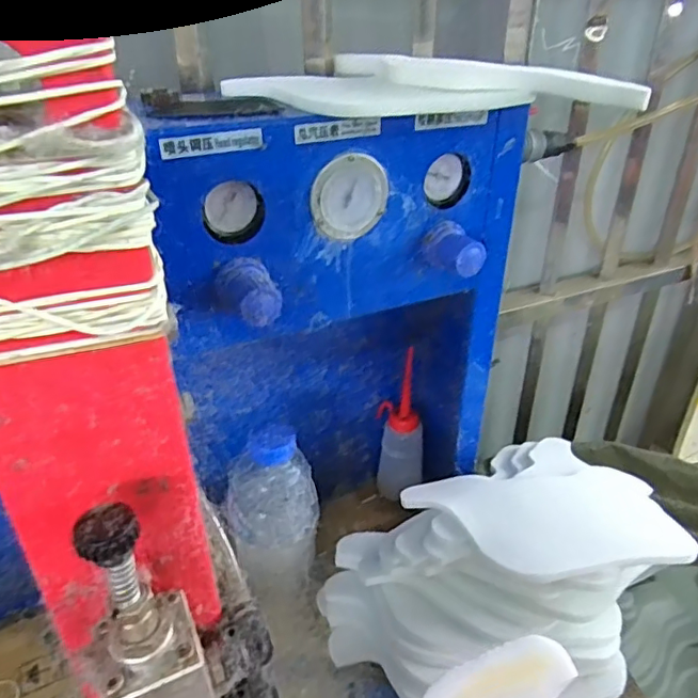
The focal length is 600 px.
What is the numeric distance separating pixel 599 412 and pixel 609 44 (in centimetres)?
53.3

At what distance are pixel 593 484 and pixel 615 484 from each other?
0.094 ft

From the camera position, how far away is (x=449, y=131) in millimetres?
424

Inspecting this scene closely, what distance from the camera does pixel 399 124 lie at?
401 mm

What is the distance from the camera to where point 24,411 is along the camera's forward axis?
0.175 meters

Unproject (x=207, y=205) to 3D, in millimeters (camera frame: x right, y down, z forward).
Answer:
(-90, -91, 381)

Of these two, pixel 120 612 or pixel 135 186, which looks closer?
pixel 135 186

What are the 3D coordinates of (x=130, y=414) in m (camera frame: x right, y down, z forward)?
(-0.070, 0.021, 0.191)

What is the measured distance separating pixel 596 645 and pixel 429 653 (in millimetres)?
130

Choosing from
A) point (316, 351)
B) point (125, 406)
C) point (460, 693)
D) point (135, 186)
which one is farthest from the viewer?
point (316, 351)

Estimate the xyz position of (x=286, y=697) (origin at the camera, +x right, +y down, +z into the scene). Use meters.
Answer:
(-0.051, 0.287, 0.492)

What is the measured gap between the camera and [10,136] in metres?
0.140

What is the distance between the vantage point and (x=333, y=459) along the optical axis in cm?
66.4

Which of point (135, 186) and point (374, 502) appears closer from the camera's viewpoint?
point (135, 186)

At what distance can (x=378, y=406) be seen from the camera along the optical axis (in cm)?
65.9

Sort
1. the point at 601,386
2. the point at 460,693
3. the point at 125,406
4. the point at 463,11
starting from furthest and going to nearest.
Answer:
1. the point at 601,386
2. the point at 463,11
3. the point at 460,693
4. the point at 125,406

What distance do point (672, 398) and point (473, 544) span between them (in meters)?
0.688

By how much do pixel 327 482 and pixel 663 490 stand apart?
1.253 feet

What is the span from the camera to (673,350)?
96.0cm

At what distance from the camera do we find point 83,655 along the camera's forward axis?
0.680ft

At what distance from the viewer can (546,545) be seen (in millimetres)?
475

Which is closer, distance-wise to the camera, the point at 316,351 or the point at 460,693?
the point at 460,693

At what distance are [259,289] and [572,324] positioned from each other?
1.944 feet
